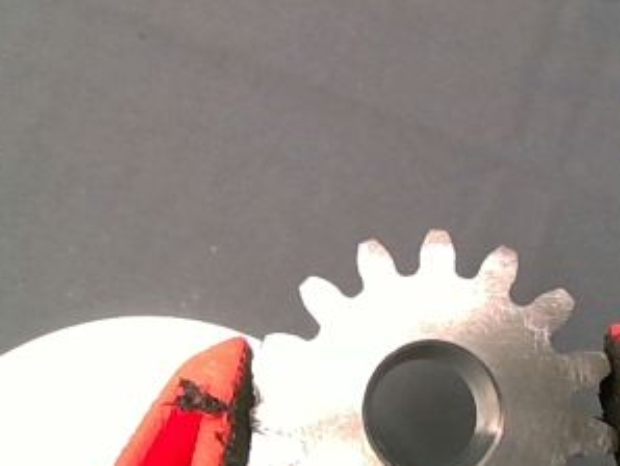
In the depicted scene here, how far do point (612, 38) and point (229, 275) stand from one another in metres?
0.119

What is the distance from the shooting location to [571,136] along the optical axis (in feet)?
0.671

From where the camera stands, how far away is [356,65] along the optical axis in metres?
0.209

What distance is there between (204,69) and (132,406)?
87mm

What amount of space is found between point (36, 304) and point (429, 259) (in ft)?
0.473

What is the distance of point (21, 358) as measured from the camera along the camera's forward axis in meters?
0.203

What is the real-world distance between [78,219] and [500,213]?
109 millimetres

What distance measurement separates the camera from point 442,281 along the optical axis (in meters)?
0.091

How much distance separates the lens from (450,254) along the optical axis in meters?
0.092

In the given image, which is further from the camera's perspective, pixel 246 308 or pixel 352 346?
pixel 246 308

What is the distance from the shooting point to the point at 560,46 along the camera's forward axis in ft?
0.676

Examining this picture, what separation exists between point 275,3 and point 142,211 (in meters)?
0.065

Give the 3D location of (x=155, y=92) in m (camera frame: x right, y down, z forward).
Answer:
(-0.041, -0.038, 0.213)

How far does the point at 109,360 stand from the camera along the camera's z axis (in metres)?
0.201

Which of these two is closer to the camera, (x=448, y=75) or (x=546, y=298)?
(x=546, y=298)

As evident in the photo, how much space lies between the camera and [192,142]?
0.211 meters

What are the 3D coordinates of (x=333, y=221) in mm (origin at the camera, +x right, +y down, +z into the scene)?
(6, -3, 207)

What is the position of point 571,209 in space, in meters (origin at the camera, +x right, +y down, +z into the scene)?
(0.068, -0.006, 0.203)

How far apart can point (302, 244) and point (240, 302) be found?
2.1 cm

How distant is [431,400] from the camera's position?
0.346ft
